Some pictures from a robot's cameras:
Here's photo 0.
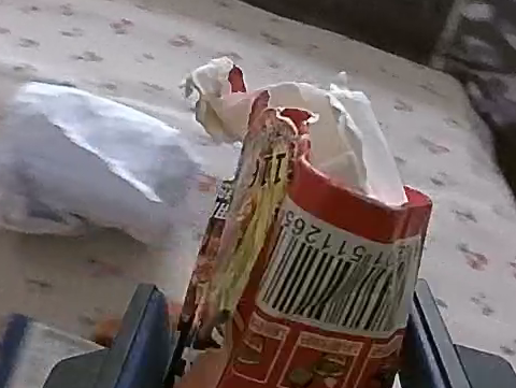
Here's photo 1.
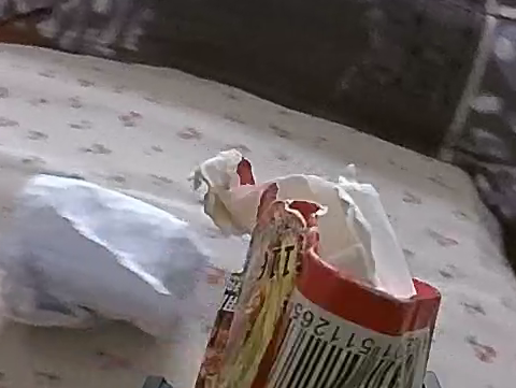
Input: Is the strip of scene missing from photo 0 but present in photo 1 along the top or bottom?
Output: top
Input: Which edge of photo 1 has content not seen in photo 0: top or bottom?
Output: top
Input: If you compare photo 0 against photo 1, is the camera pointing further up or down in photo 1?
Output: up
